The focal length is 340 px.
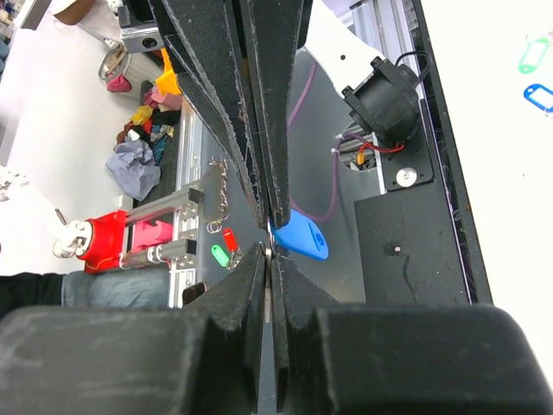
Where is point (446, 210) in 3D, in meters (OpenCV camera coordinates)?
(0.233, 0.006, 0.459)

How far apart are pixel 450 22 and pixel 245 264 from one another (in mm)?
589

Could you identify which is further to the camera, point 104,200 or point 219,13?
point 104,200

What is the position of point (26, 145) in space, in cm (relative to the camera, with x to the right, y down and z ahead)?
(-146.9, -35.9, 198.9)

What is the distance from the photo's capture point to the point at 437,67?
0.521 metres

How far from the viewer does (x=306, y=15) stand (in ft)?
0.464

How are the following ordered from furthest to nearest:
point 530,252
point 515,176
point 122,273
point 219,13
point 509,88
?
point 122,273 > point 509,88 > point 515,176 > point 530,252 > point 219,13

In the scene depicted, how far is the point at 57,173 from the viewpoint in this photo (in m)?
2.089

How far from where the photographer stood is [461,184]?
45.9 cm

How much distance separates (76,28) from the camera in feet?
8.090

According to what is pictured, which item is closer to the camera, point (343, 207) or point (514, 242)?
point (514, 242)

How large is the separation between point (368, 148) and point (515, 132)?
195mm

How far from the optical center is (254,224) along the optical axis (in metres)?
0.658

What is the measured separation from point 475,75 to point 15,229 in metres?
2.169

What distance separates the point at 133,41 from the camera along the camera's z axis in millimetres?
138

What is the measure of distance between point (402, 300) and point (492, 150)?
231mm

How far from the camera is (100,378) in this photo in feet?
0.095

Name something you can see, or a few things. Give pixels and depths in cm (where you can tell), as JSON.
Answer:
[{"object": "green-capped key", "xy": [533, 54], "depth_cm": 44.5}, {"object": "blue-capped silver key", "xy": [298, 237]}]
